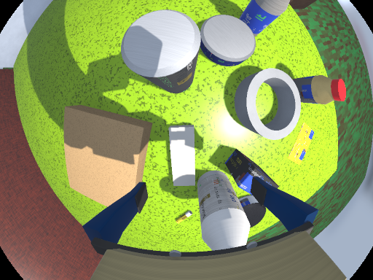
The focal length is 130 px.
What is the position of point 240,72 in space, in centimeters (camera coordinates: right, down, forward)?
(8.9, -11.0, 18.7)

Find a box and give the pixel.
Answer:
(246, 171)

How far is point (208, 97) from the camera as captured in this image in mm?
199

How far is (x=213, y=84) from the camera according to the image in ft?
0.635

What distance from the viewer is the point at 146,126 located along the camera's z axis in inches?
7.10

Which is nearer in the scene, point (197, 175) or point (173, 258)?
point (173, 258)

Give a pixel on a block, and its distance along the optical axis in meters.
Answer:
(182,154), 0.204 meters

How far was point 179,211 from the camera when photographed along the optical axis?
0.852ft

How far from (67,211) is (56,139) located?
0.306m

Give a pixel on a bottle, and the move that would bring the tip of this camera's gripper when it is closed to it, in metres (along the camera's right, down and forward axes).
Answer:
(221, 212), offset (0.026, 0.036, 0.015)

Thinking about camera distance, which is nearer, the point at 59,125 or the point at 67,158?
the point at 67,158

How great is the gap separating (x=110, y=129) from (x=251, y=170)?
197mm

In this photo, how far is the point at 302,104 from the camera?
0.195 m

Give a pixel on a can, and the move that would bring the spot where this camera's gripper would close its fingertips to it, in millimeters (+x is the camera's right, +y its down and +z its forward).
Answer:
(163, 49), offset (-27, -100, -54)

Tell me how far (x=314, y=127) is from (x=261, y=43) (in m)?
0.217

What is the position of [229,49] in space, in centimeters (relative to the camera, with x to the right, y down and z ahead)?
(5.9, -12.4, 14.7)

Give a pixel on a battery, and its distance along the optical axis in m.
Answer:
[183, 216], 0.253 m

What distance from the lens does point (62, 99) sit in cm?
19.7

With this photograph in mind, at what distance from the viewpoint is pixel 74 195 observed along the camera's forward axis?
266 mm

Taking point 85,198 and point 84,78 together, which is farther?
point 85,198

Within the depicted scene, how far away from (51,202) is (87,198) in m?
0.222

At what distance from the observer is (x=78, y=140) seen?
0.173 m
